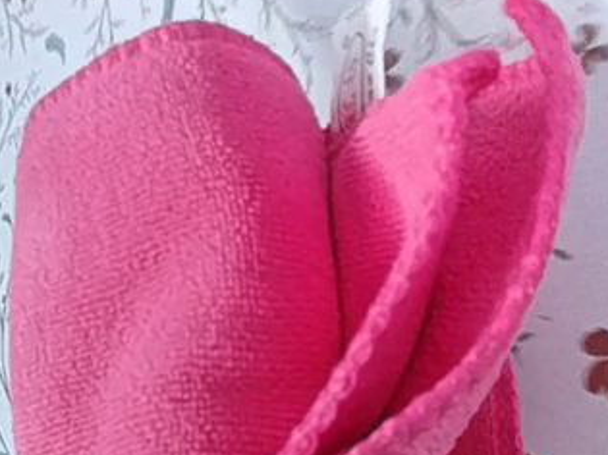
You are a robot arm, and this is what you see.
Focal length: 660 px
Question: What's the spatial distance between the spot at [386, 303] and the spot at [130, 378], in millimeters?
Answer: around 34 millimeters

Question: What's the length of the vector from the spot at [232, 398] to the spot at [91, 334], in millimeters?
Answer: around 27 millimeters

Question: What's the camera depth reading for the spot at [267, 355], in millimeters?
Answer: around 78 millimeters

